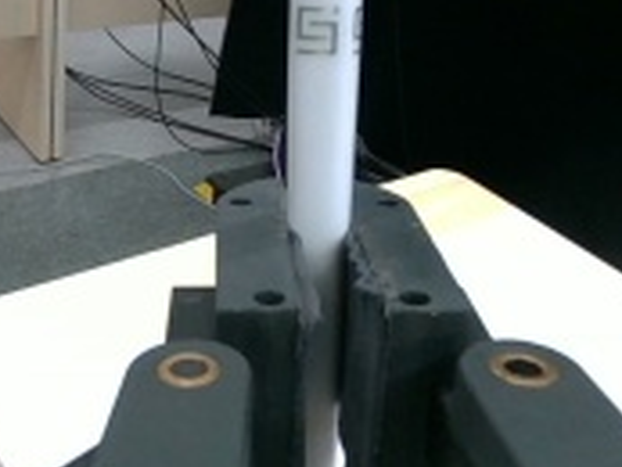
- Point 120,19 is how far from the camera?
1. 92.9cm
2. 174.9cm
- 2. 174.9cm
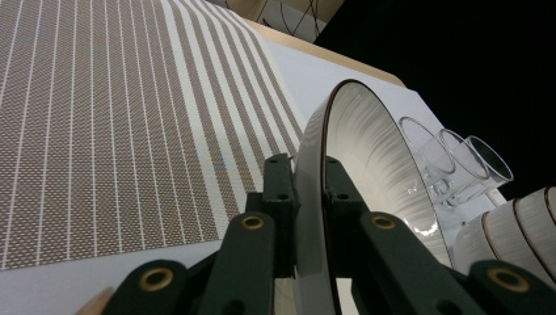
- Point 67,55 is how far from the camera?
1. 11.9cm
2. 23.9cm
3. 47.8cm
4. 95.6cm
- 2. 23.9cm
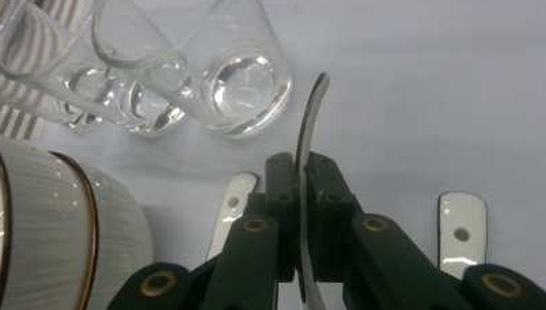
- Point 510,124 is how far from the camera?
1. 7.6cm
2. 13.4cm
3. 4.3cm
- 2. 13.4cm
